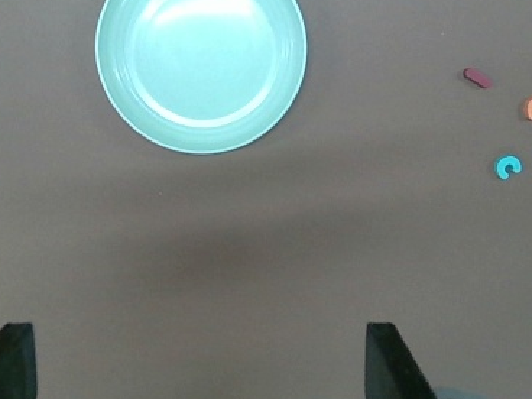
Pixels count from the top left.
The planar move that aligns the end effector with the plate near (201, 33) is 25 millimeters to the left and 115 millimeters up.
The range from the camera to the plate near (201, 33) is 541 millimeters.
